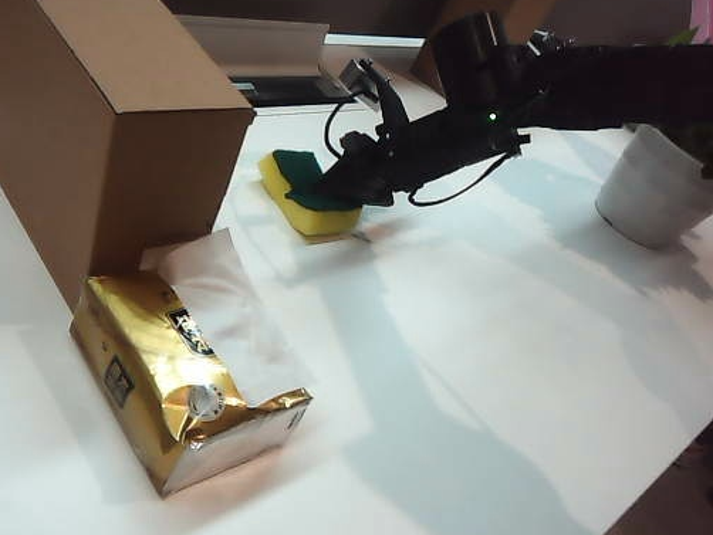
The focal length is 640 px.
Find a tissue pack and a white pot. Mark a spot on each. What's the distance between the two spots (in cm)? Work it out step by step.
Tissue pack: pixel (181, 390), depth: about 37.1 cm
White pot: pixel (659, 186), depth: about 83.0 cm
Difference in the image plane: about 58.8 cm
Depth difference = 83.0 - 37.1 = 45.9 cm
Total distance = sqrt(difference in the image plane^2 + depth difference^2) = sqrt(58.8^2 + 45.9^2) = 74.6 cm
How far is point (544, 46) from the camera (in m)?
1.217
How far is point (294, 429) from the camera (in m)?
0.460
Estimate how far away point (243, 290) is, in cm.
44.7
